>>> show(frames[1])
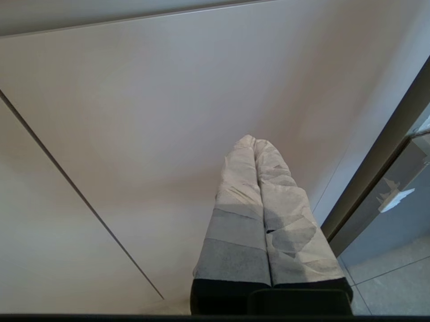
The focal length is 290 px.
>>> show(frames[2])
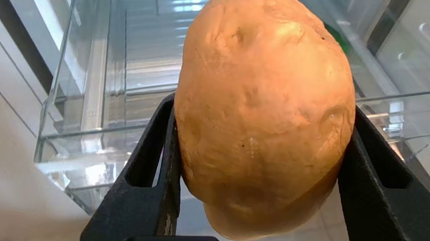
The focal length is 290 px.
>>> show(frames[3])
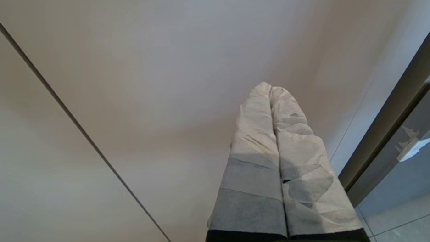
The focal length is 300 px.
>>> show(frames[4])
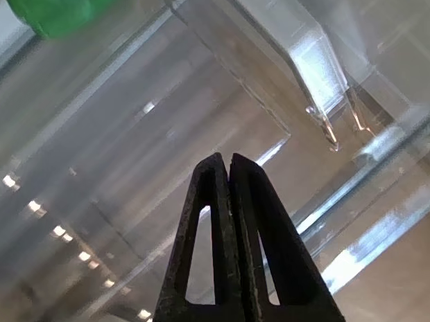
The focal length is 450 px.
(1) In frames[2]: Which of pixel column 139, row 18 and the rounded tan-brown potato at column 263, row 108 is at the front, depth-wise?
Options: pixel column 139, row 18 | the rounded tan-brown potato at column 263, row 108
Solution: the rounded tan-brown potato at column 263, row 108
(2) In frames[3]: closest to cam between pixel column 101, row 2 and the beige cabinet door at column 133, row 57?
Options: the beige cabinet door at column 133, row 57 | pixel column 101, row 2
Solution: pixel column 101, row 2
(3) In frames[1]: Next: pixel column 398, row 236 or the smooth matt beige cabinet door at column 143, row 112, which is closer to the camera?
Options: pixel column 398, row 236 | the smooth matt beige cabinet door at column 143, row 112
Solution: the smooth matt beige cabinet door at column 143, row 112
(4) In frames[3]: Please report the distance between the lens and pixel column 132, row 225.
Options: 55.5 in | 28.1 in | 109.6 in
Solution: 28.1 in
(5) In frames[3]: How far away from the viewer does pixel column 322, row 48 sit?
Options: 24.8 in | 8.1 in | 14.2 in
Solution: 14.2 in
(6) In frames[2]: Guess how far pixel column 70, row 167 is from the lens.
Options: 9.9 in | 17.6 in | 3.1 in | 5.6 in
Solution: 9.9 in
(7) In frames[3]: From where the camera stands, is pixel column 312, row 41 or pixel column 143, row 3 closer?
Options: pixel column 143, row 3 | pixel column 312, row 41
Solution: pixel column 143, row 3
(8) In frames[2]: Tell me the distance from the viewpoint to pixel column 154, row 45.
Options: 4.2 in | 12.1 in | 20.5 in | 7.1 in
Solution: 20.5 in
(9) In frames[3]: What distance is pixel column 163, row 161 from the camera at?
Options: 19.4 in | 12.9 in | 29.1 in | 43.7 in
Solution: 19.4 in
